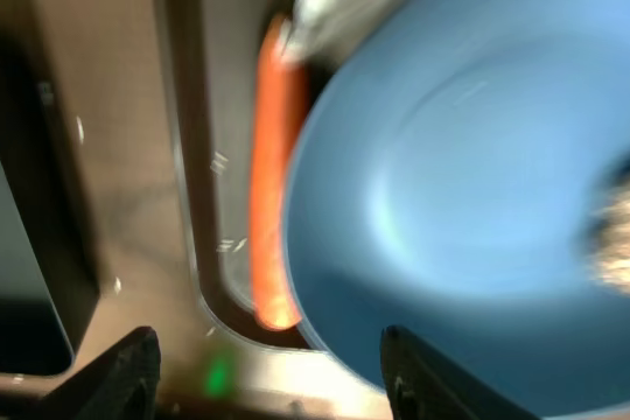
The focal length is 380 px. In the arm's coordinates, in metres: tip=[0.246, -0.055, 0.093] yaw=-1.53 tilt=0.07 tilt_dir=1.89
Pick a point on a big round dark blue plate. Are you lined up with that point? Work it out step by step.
Big round dark blue plate: pixel (470, 138)
Going straight down, the gripper lands at: (277, 229)
Offset right in the picture ≈ 0.082 m
Offset up in the picture ≈ 0.027 m
Picture right, in the arm's axes = (cos(yaw), sin(yaw)) = (cos(-1.53), sin(-1.53)) = (0.041, -0.999)
Picture up, in the arm's axes = (-sin(yaw), cos(yaw)) = (0.999, 0.041)
Move = offset right * picture right + offset up * picture up = 0.082 * (0.041, -0.999) + 0.027 * (0.999, 0.041) = (0.030, -0.081) m
Goal = tip + move = (0.246, -0.055) + (0.030, -0.081) = (0.276, -0.136) m
Distance to move = sqrt(0.030^2 + (-0.081)^2) = 0.086 m
Lined up (within 0.02 m)? 0.086 >= 0.02, so no
